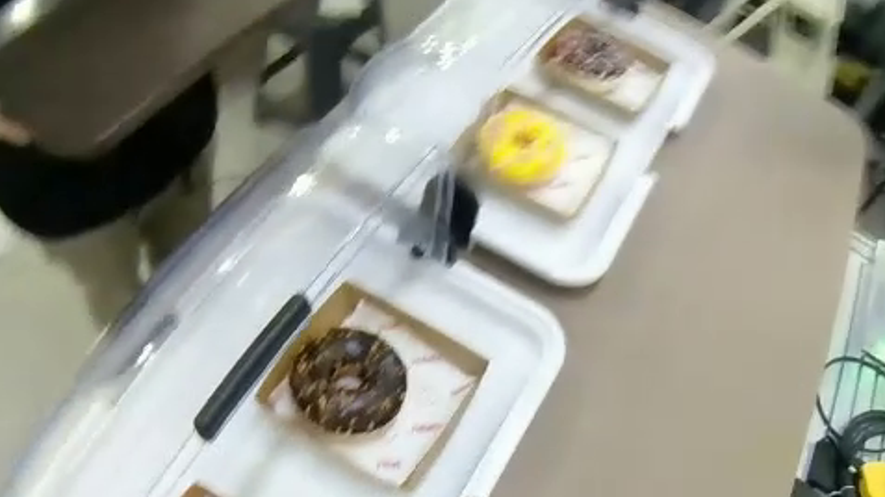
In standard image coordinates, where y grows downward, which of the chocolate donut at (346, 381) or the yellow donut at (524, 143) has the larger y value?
the chocolate donut

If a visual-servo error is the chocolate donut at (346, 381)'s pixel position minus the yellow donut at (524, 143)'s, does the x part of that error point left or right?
left

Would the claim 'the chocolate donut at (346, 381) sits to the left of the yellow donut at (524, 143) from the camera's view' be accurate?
yes

